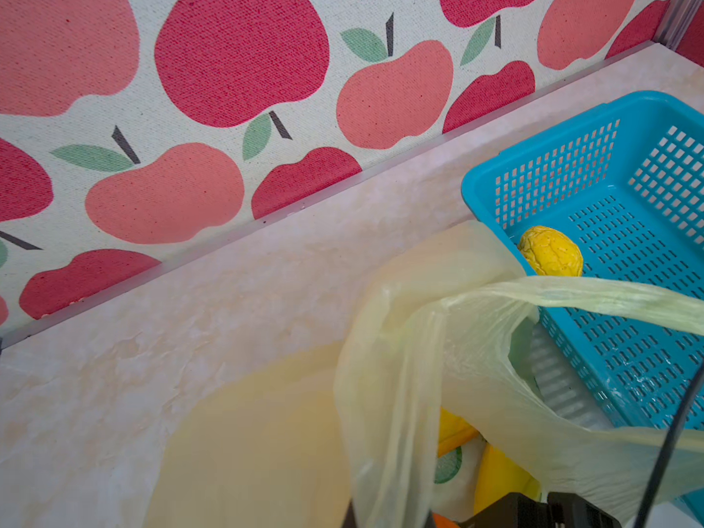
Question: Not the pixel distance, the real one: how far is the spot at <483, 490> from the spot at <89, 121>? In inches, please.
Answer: approx 20.0 in

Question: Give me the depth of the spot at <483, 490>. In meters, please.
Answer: I'd estimate 0.266 m.

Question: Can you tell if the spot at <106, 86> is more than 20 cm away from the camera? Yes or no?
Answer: yes

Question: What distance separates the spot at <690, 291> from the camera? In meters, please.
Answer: I'd say 0.317 m.

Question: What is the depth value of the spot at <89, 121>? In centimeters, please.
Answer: That's 37.7 cm.

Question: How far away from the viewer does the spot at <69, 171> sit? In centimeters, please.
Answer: Roughly 40.7 cm.

